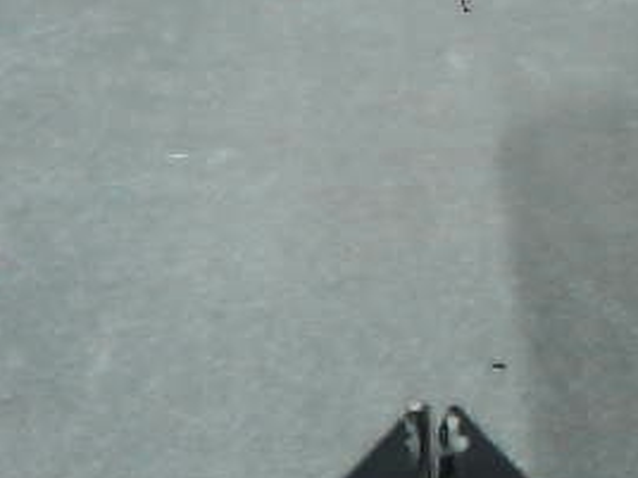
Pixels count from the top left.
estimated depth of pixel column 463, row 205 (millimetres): 372
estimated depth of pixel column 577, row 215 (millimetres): 360
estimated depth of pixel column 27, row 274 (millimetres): 363
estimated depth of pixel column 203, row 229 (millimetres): 374
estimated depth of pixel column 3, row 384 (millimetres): 321
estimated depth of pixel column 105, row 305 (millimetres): 345
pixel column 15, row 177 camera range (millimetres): 412
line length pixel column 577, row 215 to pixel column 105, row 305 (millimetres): 157
